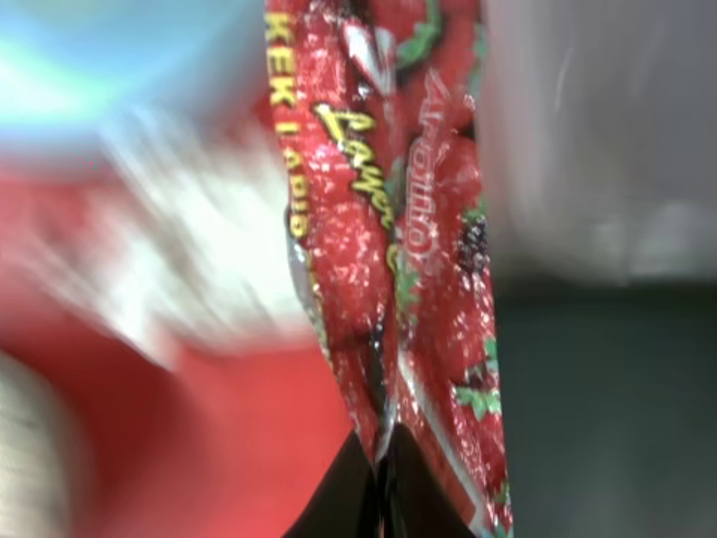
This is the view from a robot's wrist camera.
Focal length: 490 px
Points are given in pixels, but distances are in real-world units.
<question>What is the distance between point [557, 477] and point [684, 447], measured point to point?</question>
<answer>0.052 m</answer>
<question>farther from camera: point [537, 345] or point [375, 477]?</question>
<answer>Point [537, 345]</answer>
<question>What's the camera depth reading for point [684, 447]?</question>
<answer>0.177 m</answer>
<question>Does point [557, 477] lie beyond 0.07 m of the camera?</question>
<answer>Yes</answer>
<question>depth from camera for point [687, 447]</question>
<answer>0.178 m</answer>
